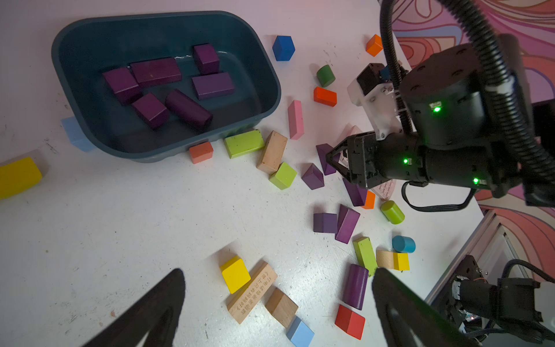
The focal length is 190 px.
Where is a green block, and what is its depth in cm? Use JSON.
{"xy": [245, 142], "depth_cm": 30.9}
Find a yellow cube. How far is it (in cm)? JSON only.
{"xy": [234, 270], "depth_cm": 24.9}
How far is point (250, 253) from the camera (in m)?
0.289
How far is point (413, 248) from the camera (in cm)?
37.7
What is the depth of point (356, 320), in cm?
29.8
